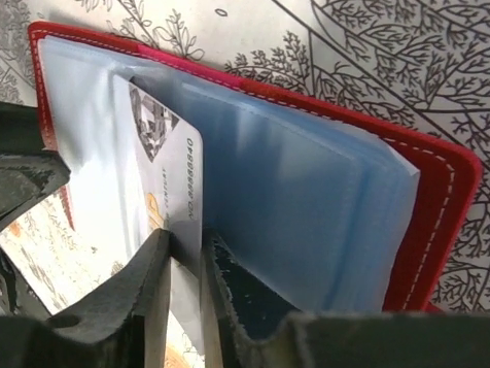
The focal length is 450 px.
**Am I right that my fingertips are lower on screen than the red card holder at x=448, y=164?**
yes

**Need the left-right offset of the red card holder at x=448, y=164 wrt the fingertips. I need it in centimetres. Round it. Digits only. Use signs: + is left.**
-5

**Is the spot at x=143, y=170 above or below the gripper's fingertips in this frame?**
above

